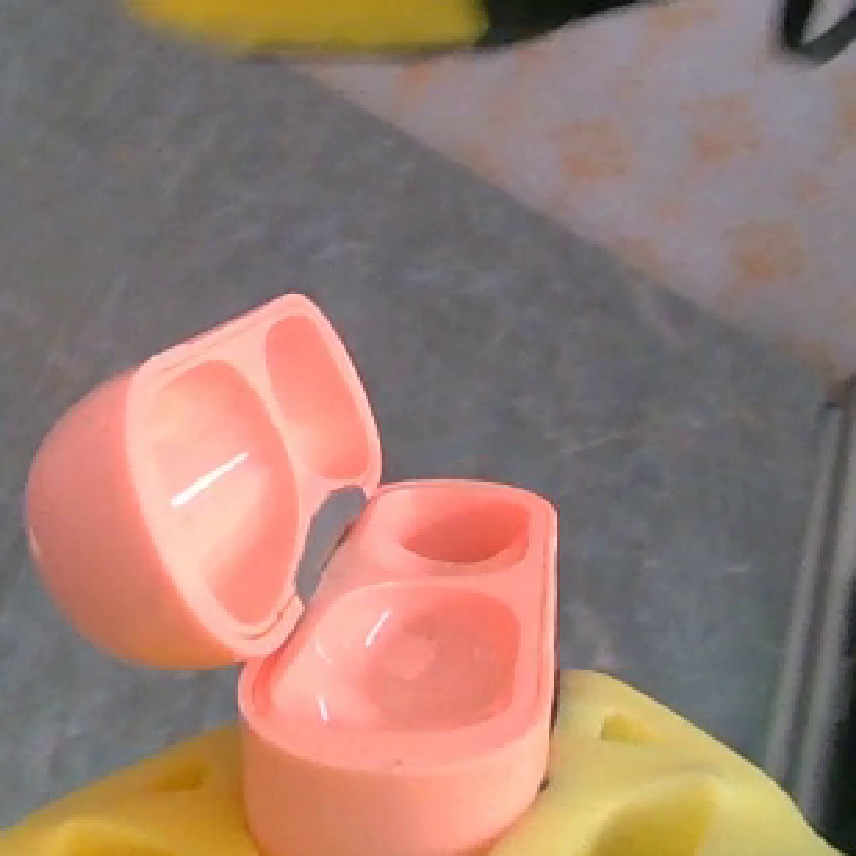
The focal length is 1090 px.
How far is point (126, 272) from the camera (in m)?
0.56
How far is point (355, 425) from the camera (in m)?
0.12
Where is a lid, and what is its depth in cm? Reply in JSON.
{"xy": [150, 574], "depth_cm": 6.4}
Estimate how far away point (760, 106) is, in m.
0.72
